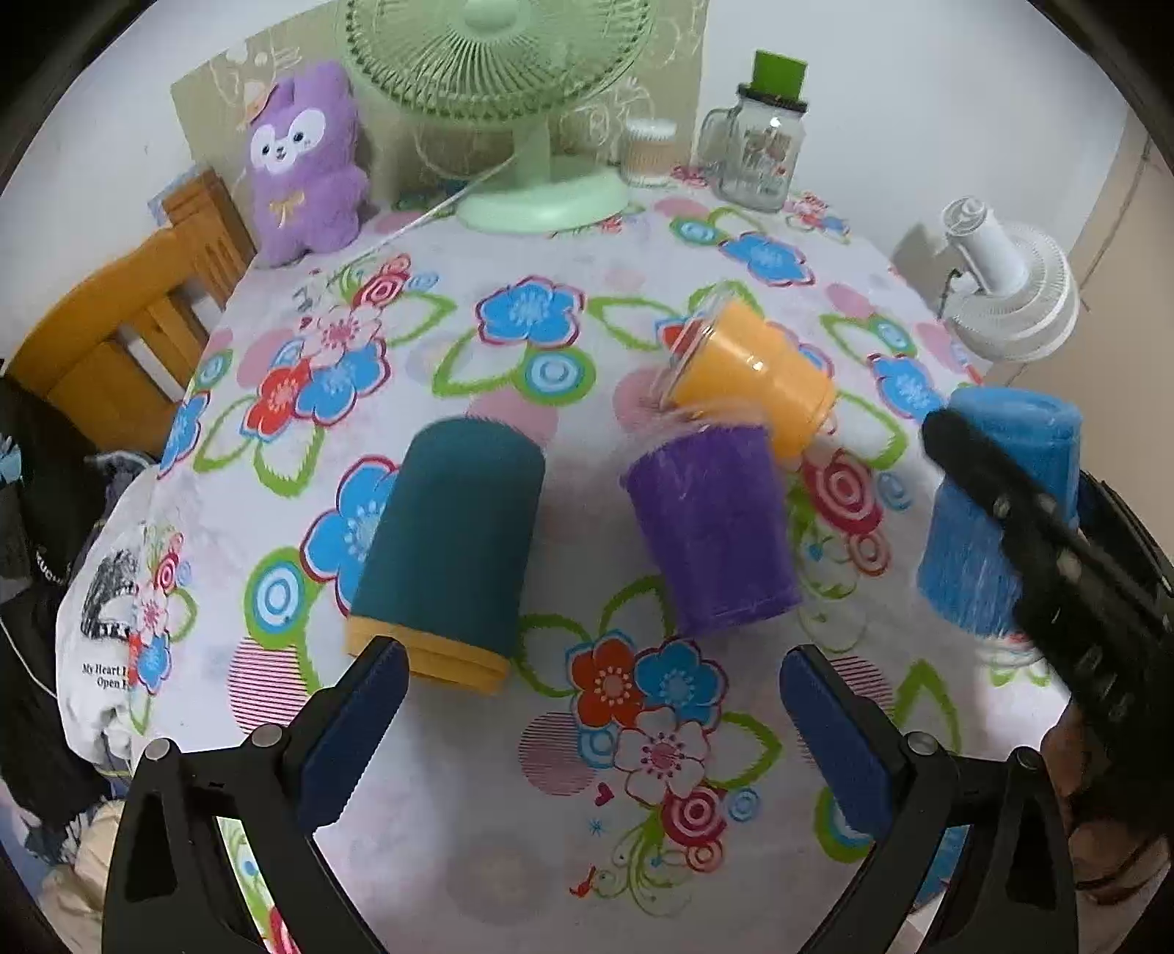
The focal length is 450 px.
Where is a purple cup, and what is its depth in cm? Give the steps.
Position in the image: (706, 492)
Opposite edges: (688, 432), (736, 624)
Size in the image = sqrt((736 - 688)**2 + (624 - 432)**2) = 198 px
Real size ~ 7.2 cm
Depth = focal length * real size / size in the image = 450 * 7.2 / 198 = 16.4 cm
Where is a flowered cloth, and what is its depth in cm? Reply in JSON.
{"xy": [637, 796], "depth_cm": 16.4}
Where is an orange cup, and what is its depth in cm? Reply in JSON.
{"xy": [727, 356], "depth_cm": 19.4}
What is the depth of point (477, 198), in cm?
35.0
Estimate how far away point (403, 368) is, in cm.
27.0
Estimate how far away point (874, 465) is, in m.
0.24
